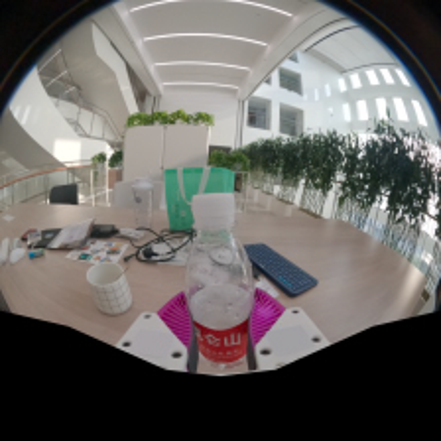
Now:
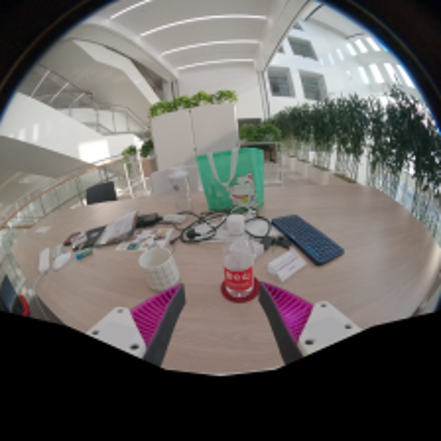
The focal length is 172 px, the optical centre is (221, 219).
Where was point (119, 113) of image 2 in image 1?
[98, 116]
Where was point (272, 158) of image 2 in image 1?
[237, 187]
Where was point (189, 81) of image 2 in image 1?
[171, 99]
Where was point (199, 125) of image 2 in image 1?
[171, 143]
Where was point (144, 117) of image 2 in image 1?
[120, 126]
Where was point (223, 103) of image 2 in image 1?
[199, 125]
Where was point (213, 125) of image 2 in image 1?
[185, 146]
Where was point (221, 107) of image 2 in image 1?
[196, 129]
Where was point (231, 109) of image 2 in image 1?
[205, 132]
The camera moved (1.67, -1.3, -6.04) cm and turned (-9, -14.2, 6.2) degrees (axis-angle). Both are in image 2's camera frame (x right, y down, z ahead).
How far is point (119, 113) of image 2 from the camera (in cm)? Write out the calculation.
Match in image 1: (98, 116)
Lens distortion: too large to triangulate
Depth ≈ 395.9 cm
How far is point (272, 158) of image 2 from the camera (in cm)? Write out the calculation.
Match in image 1: (237, 187)
Lens distortion: too large to triangulate
Depth ≈ 290.6 cm
